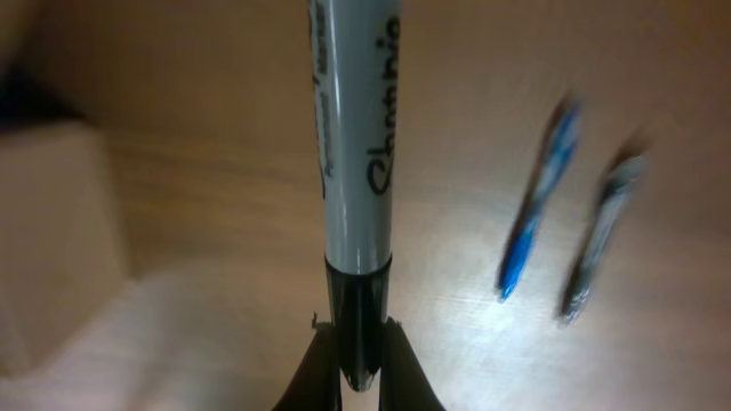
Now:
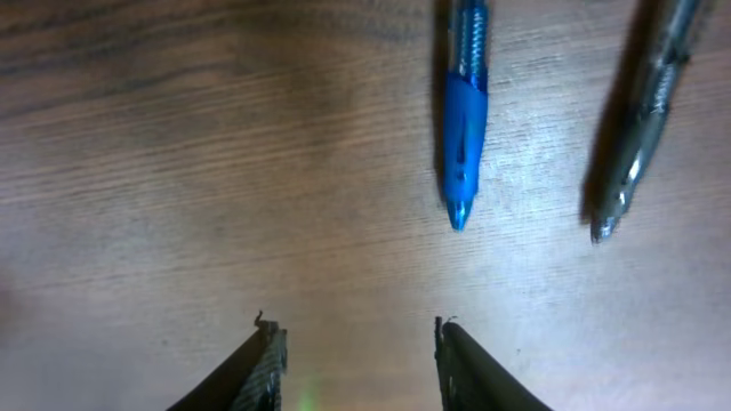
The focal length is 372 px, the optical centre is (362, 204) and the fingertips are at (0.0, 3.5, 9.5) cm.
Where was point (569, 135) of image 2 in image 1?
[554, 272]
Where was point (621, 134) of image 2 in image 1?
[577, 275]
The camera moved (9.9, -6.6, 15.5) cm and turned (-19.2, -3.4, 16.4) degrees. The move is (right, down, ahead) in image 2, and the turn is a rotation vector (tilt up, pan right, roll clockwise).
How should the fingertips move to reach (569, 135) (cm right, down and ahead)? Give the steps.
In image 1: (554, 272)
Lens distortion: small
With the camera's turn undone = (554, 272) rotated by (19.2, 3.4, -16.4) degrees = (581, 84)
Parallax in y = 84 - 135 = -51 px
Pixels from centre = 84 - 204 = -120 px
Depth = (focal length * move down - pixels from centre * move ahead) / parallax = (372 * (-6.6) - (-120) * 15.5) / (-51) = (-2455.2 - (-1860)) / (-51) = -595.2 / (-51) = 11.7 cm
Right of the camera = (x - centre x) * depth / focal length = (569 - 362) * 11.7 / 372 = 6.5 cm
Down from the camera = (y - centre y) * depth / focal length = (135 - 204) * 11.7 / 372 = -2.2 cm
Offset = (right, down, depth) - fingertips = (6.5, -2.2, 11.7) - (0.0, 3.5, 9.5) = (6.5, -5.7, 2.2) cm
If I closed now, would that point be between the fingertips? no
